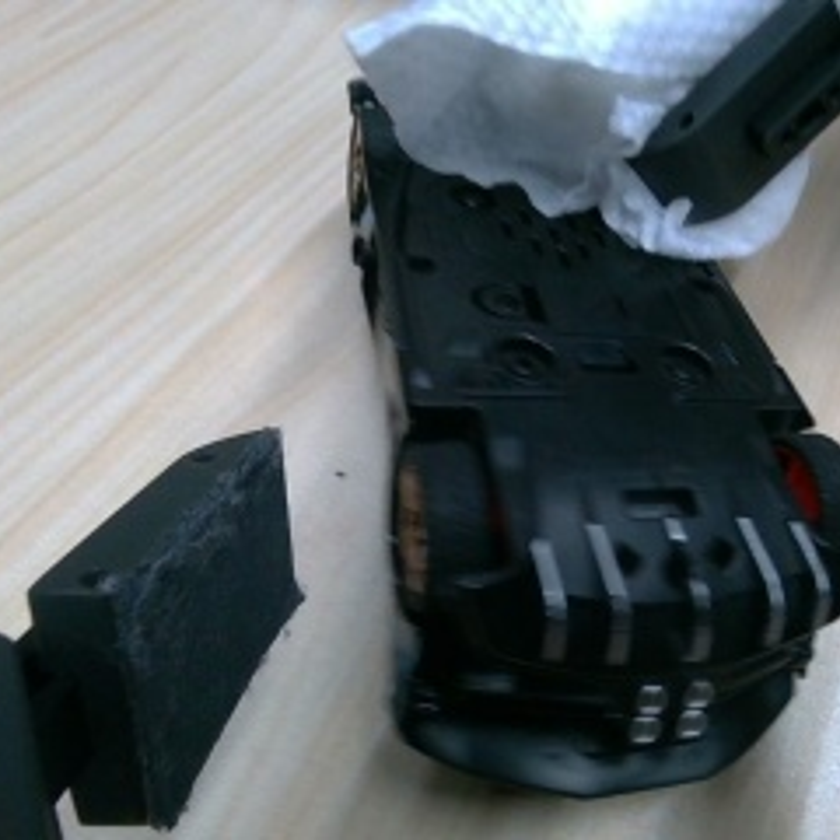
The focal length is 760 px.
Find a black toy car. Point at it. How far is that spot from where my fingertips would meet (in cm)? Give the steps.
Where the fingertips would meet: at (594, 463), depth: about 11.2 cm
Black toy car: at (631, 512), depth: about 8.4 cm
Forward = object depth - fingertip depth = 8.4 - 11.2 = -2.8 cm
Right of the fingertips: about 0.2 cm
Down from the fingertips: about 0.4 cm
Distance = sqrt(forward^2 + right^2 + down^2) = sqrt((-2.8)^2 + 0.2^2 + 0.4^2) = 2.8 cm
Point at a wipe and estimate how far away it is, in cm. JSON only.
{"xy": [526, 89], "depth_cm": 13.0}
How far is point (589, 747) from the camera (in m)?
0.086
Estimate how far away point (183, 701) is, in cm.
7.2
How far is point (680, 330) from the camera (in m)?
0.118
